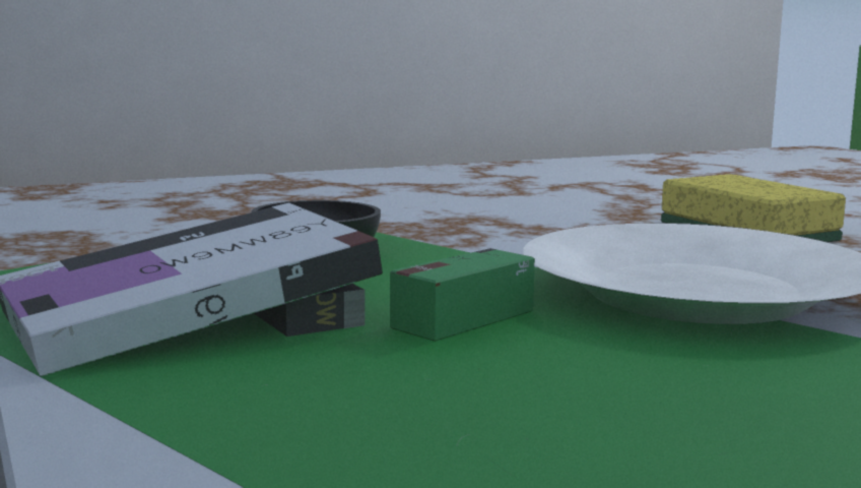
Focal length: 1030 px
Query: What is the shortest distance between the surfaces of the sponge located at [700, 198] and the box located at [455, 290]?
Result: About 7.5 in.
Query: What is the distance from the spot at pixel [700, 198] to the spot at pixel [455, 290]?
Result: About 10.2 in.
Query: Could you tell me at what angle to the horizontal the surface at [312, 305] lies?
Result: About 90°.
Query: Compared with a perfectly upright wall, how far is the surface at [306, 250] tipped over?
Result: About 81°.
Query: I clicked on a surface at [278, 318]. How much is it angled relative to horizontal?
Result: About 90°.
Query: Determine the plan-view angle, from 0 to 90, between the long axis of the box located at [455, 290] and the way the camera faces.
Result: About 43°.
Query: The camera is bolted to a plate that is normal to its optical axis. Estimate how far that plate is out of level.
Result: About 78°.
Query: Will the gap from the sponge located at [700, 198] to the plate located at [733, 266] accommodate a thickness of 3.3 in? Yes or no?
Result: No.
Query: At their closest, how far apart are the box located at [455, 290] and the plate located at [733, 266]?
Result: About 0.2 in.
